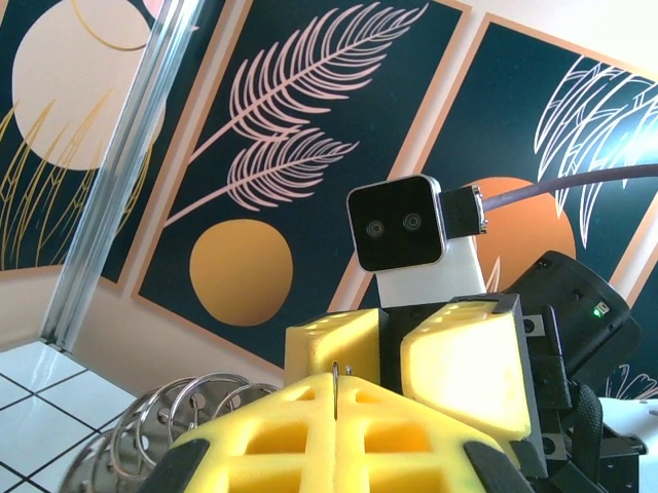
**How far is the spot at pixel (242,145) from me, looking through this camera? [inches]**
Approx. 25.7 in.

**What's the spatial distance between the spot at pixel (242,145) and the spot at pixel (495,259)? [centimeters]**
Approx. 43.0 cm.

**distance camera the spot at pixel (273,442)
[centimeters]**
Approx. 7.1 cm.

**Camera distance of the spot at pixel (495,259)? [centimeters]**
Approx. 60.1 cm.

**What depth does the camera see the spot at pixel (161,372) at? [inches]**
Approx. 27.5 in.

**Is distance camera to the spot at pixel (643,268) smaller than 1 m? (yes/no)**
Yes.

